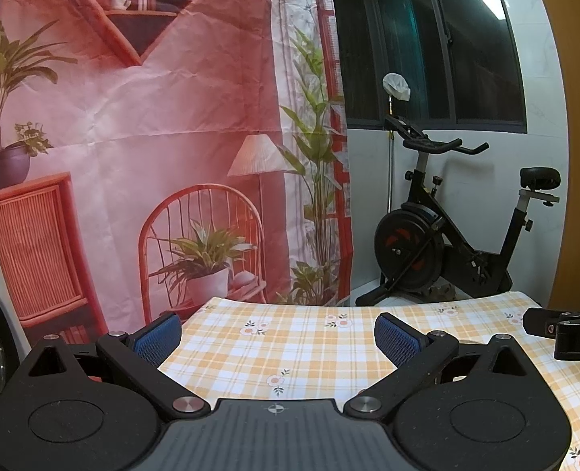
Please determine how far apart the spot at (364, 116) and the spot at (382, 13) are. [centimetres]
About 87.4 centimetres apart.

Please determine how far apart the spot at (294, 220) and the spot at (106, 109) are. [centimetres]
About 69.5 centimetres apart.

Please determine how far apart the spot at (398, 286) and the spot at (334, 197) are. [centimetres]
About 80.0 centimetres apart.

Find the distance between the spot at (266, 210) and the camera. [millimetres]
Its depth is about 939 millimetres.

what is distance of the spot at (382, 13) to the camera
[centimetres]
168.2 centimetres.

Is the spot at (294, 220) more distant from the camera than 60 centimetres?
yes

